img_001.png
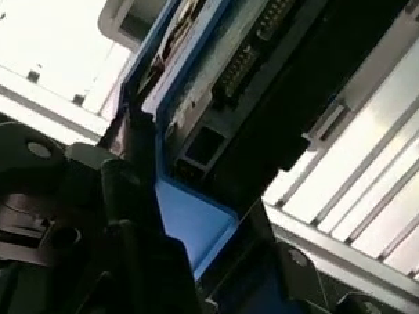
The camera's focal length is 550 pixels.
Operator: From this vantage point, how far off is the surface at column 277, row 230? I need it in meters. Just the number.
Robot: 0.515
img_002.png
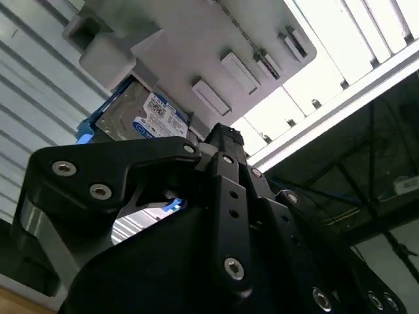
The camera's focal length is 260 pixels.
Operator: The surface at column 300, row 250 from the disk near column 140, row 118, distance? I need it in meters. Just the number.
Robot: 0.200
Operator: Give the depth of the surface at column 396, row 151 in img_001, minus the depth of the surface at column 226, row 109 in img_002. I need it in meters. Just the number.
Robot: 0.156
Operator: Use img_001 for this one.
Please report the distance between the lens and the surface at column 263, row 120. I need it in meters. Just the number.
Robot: 0.114
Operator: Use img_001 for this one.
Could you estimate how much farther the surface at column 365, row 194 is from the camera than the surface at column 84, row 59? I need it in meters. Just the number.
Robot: 0.077
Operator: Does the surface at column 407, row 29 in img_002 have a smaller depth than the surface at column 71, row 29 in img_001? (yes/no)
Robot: Yes
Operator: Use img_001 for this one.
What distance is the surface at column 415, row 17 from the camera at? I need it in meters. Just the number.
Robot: 0.407
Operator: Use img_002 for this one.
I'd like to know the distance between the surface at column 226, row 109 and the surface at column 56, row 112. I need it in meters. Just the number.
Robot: 0.235
